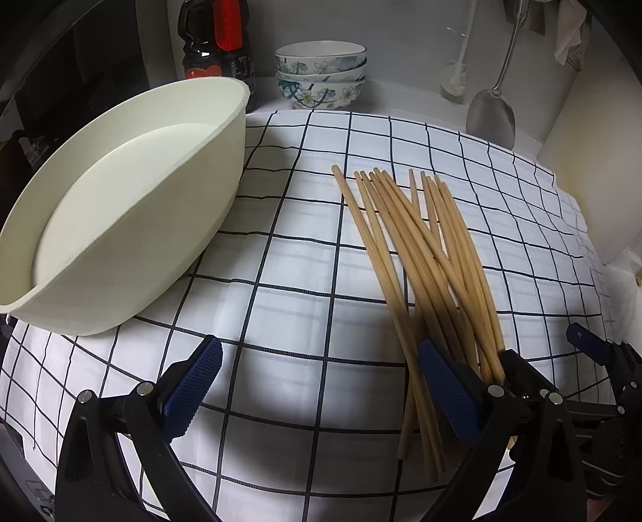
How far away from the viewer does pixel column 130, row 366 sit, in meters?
0.112 m
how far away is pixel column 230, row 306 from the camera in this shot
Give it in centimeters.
14.2 cm
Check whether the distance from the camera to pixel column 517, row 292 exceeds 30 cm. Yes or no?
No
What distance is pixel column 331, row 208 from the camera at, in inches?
7.5 in
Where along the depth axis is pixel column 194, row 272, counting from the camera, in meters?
0.153 m
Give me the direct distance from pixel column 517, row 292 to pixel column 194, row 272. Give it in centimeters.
25.3 cm
